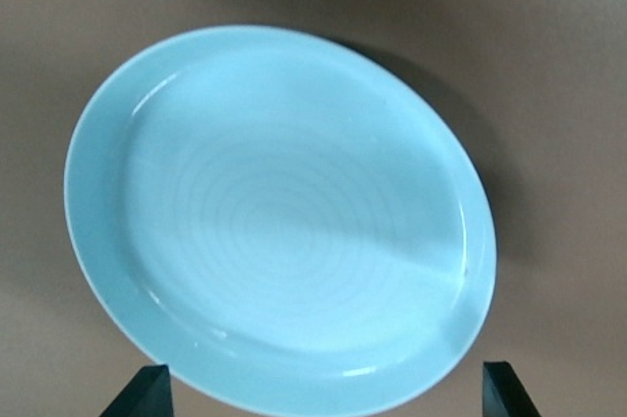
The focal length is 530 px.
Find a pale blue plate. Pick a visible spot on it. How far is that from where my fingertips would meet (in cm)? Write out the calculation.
Where the fingertips would meet: at (327, 372), depth ~ 16.4 cm
Pale blue plate: at (280, 220), depth ~ 23.0 cm
Ahead = object depth - fingertip depth = 23.0 - 16.4 = 6.6 cm
Right of the fingertips ~ -2.5 cm
Down from the fingertips ~ -4.3 cm
Straight-line distance = sqrt(ahead**2 + right**2 + down**2) = sqrt(6.6**2 + (-2.5)**2 + (-4.3)**2) = 8.3 cm
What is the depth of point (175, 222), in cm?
24.2
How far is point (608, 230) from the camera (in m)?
0.205
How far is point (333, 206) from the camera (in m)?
0.222
